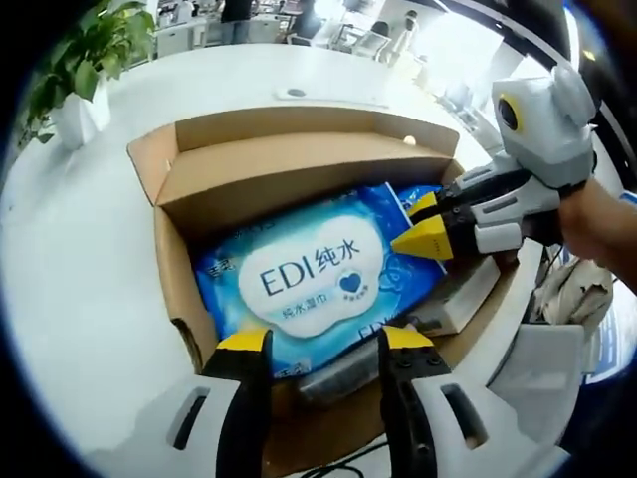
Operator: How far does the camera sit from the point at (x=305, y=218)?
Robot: Roughly 157 millimetres.
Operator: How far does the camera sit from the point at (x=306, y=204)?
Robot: Roughly 159 millimetres.
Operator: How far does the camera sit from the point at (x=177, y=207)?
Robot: Roughly 95 millimetres.
